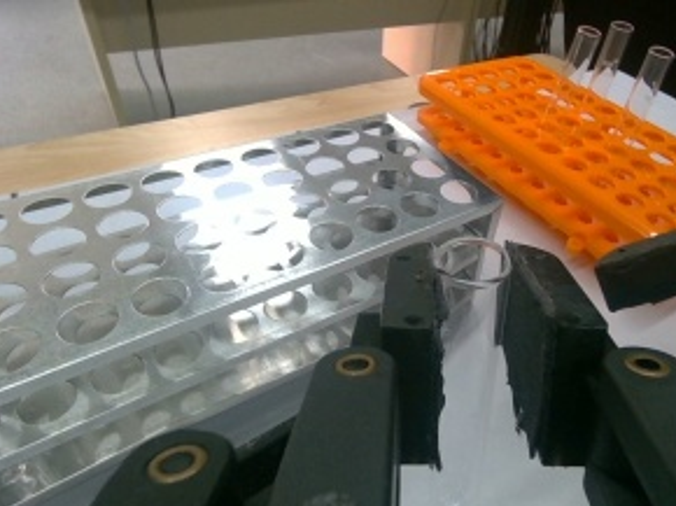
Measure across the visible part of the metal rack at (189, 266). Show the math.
Physical size ≈ 11.5 cm
Opposite edges: (114, 176), (234, 402)
Apparent size = √((234 - 114)² + (402 - 176)²) = 256 px
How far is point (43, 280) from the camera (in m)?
0.180
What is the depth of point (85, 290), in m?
0.179
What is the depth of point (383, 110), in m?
0.498
